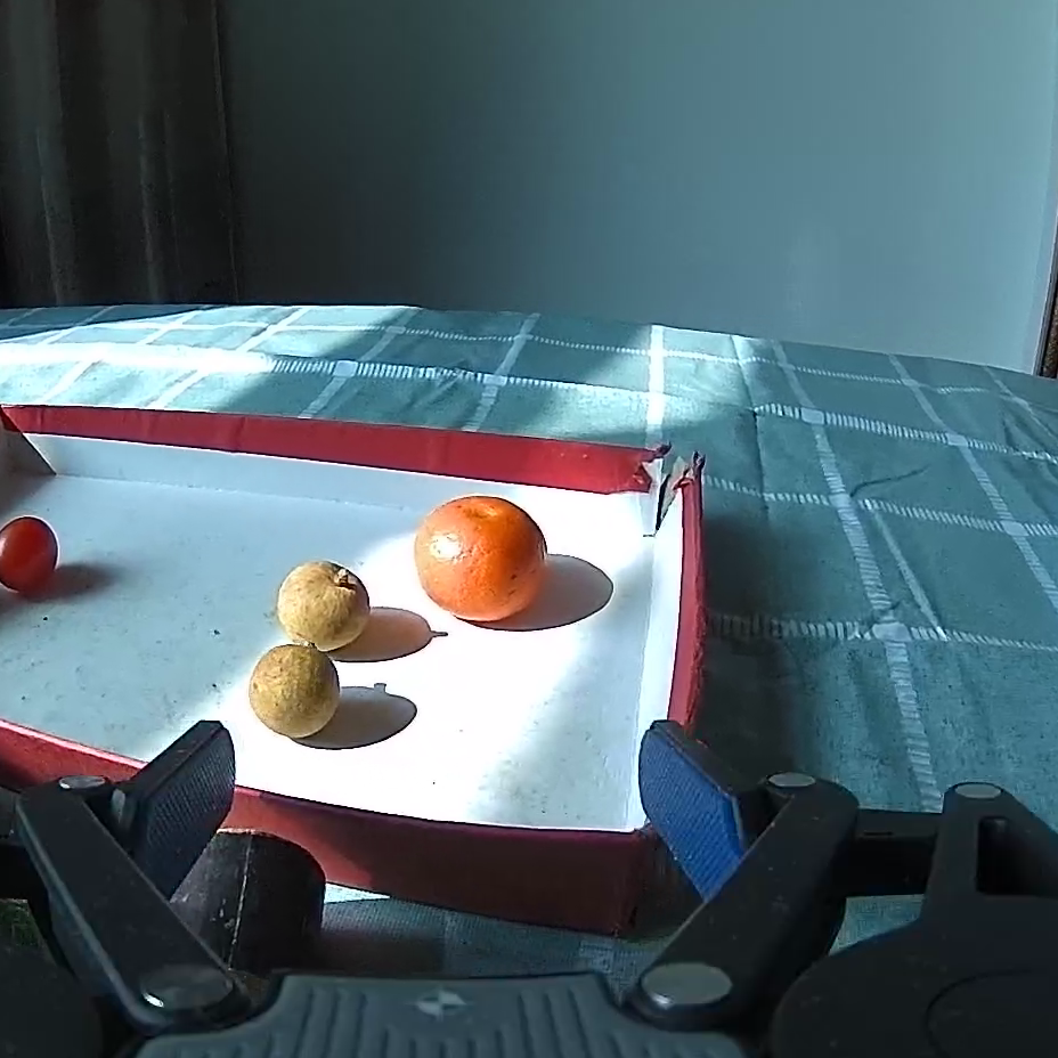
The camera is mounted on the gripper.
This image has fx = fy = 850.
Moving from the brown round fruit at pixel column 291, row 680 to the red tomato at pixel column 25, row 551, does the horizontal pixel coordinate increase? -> no
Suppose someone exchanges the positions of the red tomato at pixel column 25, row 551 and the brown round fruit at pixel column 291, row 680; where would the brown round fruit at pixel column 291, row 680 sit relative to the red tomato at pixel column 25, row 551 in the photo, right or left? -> left
